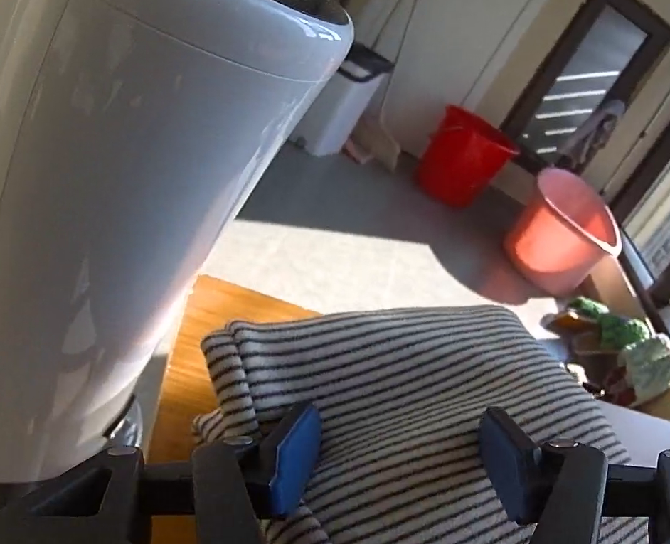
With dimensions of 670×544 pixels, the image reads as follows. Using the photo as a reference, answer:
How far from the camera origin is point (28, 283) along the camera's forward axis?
0.402 feet

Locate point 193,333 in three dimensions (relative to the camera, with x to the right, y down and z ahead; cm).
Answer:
(-5.9, 2.5, 21.5)

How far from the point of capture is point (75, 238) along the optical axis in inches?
4.63

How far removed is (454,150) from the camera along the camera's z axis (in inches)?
74.18

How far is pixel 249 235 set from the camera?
49.38 inches

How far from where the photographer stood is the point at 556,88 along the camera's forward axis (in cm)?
199.4

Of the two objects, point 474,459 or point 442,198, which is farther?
point 442,198

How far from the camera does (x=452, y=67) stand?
198.5 cm

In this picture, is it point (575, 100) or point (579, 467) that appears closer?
point (579, 467)

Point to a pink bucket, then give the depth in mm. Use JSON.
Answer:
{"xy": [565, 242], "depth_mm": 1682}

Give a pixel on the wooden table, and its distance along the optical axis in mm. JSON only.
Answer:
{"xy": [181, 363], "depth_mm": 199}

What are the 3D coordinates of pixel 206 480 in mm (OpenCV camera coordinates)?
(-23, 35, 84)

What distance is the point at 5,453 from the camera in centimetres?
16.2

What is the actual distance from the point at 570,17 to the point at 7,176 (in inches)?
88.44

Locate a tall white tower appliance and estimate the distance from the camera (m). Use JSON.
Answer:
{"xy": [109, 178], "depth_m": 0.110}

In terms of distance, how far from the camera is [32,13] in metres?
0.085

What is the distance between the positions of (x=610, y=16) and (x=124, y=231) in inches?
90.18

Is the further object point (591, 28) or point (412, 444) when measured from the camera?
point (591, 28)

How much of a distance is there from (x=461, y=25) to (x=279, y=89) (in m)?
2.071

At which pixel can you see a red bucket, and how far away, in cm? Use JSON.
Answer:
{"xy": [465, 156], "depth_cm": 187.3}

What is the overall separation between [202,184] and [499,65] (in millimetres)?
2129
